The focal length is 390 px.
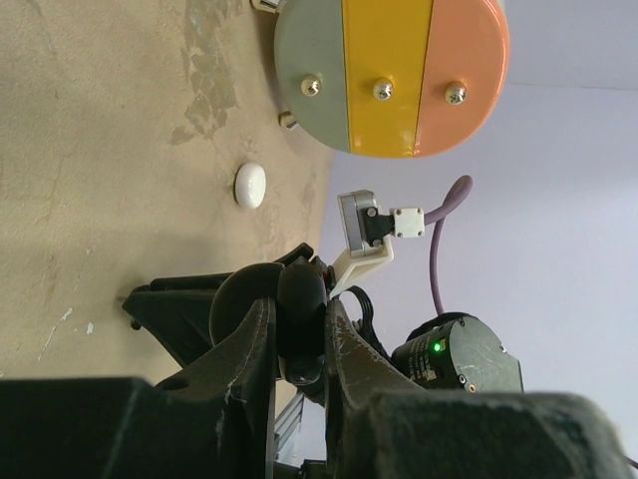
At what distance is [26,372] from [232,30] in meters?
0.313

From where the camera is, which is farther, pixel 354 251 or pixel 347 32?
pixel 347 32

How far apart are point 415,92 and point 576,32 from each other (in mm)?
443

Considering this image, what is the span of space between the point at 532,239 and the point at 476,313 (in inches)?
7.64

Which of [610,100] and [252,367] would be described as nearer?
[252,367]

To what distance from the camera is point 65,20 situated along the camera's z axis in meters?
0.191

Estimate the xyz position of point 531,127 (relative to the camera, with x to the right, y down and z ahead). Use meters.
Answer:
(0.440, -0.245, 0.814)

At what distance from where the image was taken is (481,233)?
81.4 cm

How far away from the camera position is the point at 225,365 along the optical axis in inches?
3.24

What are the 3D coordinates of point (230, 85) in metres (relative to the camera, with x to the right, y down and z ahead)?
(-0.088, -0.148, 0.364)

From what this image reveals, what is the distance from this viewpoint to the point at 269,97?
0.462 m

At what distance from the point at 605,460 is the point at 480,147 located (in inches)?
34.83

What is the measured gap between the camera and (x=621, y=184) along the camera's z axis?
0.778 metres

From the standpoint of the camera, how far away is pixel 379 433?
3.1 cm

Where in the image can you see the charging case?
(301,323)

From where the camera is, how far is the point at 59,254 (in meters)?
0.206

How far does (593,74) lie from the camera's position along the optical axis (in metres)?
0.754

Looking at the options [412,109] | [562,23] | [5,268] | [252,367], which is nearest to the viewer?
[252,367]
